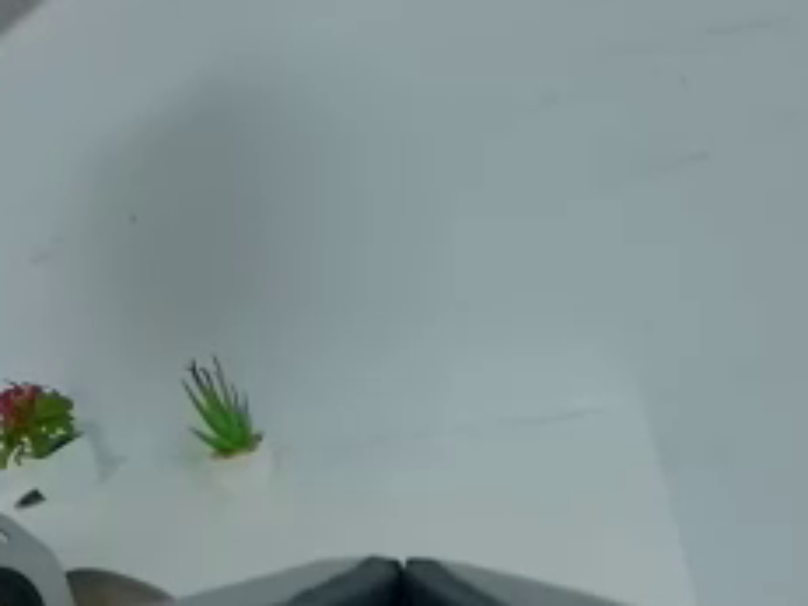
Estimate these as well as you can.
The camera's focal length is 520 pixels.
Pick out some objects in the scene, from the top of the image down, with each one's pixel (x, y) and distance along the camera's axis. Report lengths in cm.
- green potted plant: [225, 425], 47.2 cm
- white flower vase: [75, 471], 56.5 cm
- white flower vase: [250, 474], 46.5 cm

